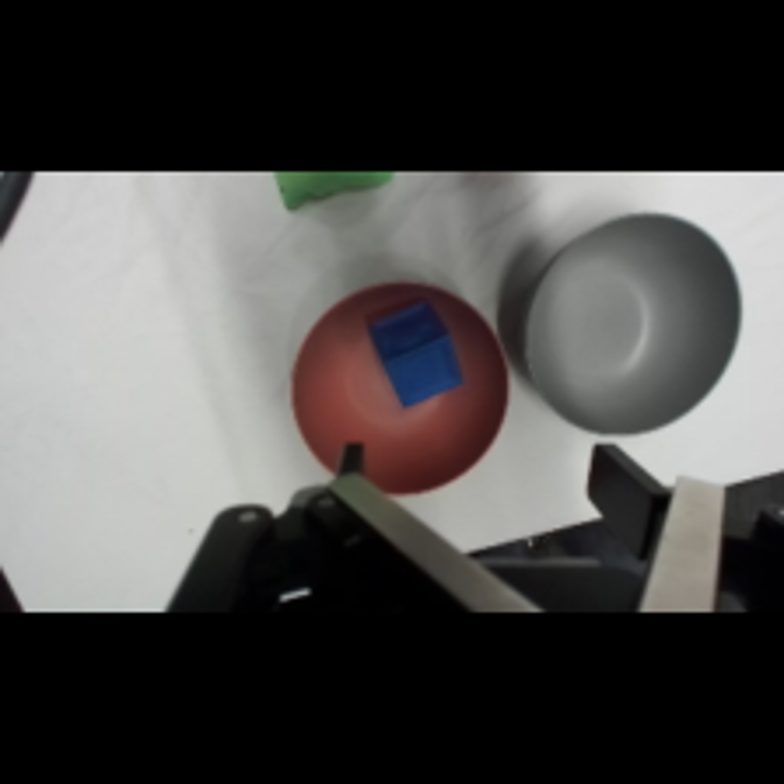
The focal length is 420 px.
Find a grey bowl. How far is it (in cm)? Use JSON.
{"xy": [635, 323], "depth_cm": 38.7}
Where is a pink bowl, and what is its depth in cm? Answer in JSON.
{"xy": [344, 393], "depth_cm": 38.5}
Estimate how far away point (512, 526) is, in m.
0.43
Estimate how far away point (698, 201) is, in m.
0.37
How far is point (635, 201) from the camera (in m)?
0.37
